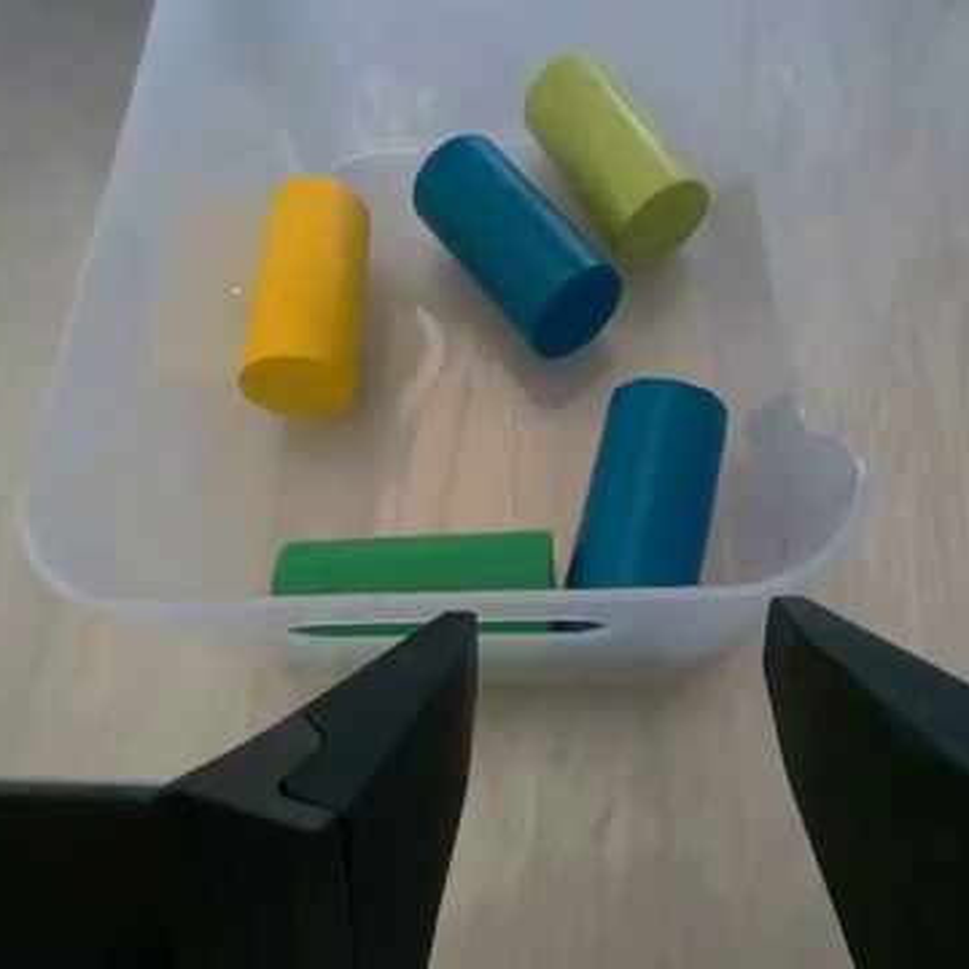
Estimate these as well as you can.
Q: If this shot were displayed mirrored, like a selfie preview, is the yellow block seen at (308, 294) on the right or left of the yellow-green cylinder seen at (631, 178)?
A: right
Q: If the yellow block seen at (308, 294) tows the yellow-green cylinder seen at (631, 178) behind it, which way is the pair heading in the image, left or right?
A: left
